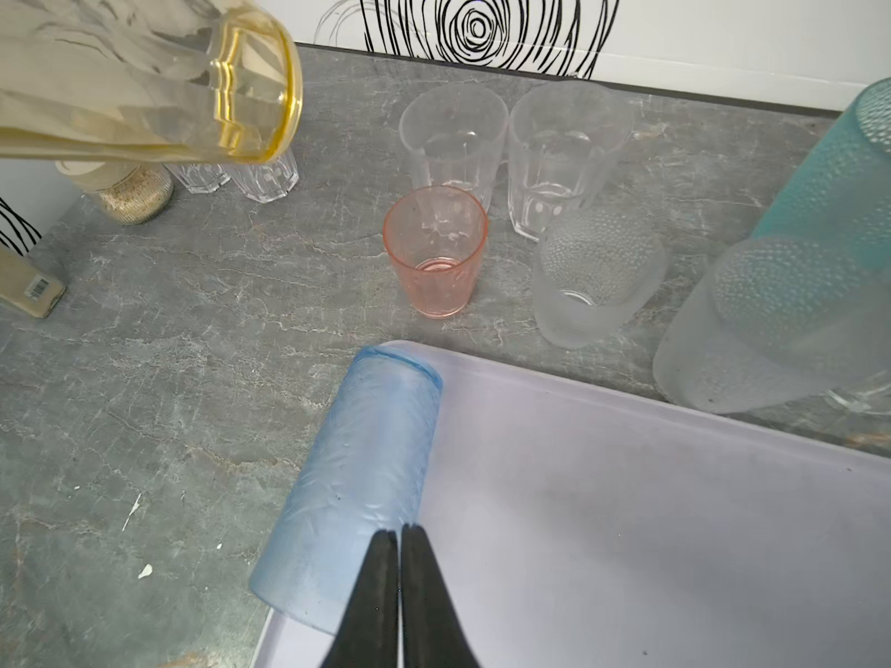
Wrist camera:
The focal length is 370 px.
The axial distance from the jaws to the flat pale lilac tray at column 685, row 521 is 93 millimetres.
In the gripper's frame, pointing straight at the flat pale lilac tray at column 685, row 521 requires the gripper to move down.
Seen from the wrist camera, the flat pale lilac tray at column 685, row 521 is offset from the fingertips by 181 millimetres to the right.
